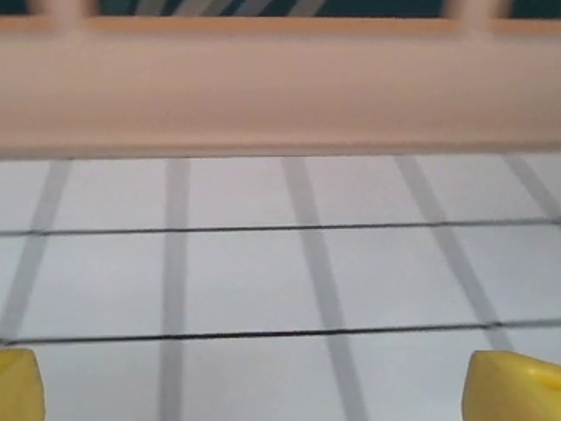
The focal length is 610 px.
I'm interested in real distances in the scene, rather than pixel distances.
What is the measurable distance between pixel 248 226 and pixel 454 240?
0.153 meters

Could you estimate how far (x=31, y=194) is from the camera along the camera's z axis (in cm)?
47.3

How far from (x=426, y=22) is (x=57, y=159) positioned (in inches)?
13.42

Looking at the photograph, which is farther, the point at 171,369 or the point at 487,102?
the point at 487,102

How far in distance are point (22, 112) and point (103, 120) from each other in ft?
0.239

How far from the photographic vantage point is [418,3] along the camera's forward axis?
512mm

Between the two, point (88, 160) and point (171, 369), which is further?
point (88, 160)

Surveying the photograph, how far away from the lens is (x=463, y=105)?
57.6 cm

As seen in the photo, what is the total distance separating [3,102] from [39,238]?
165mm

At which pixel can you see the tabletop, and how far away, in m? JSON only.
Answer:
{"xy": [219, 275], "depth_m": 0.415}

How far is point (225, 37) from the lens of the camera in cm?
51.0

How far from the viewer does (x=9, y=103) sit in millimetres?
523

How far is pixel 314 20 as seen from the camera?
20.10 inches

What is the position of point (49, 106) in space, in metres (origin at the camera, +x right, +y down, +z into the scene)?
(-0.208, -0.093, 0.530)

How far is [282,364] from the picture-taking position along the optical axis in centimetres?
36.2

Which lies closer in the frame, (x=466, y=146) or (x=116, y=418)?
(x=116, y=418)

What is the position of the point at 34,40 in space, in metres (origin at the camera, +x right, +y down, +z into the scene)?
(-0.208, -0.143, 0.492)

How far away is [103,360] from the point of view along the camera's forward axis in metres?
0.354
